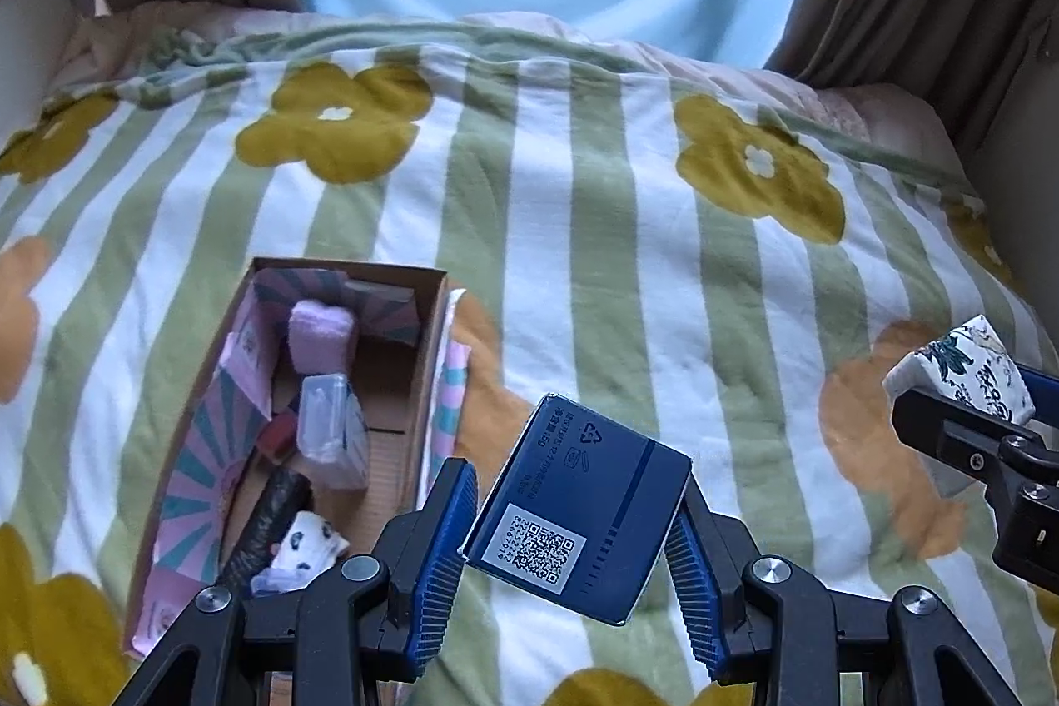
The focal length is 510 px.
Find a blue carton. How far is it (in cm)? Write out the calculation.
Location: (578, 512)
Opposite edges: (501, 473), (661, 548)
Size in the image = √((661 - 501)² + (548 - 473)²) = 177 px
True size ≈ 3.6 cm
Distance = focal length · true size / size in the image = 510 · 3.6 / 177 = 10.4 cm
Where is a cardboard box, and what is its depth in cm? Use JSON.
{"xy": [213, 479], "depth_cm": 29.3}
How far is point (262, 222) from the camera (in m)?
0.45
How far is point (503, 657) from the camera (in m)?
0.30
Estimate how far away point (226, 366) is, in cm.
30.3
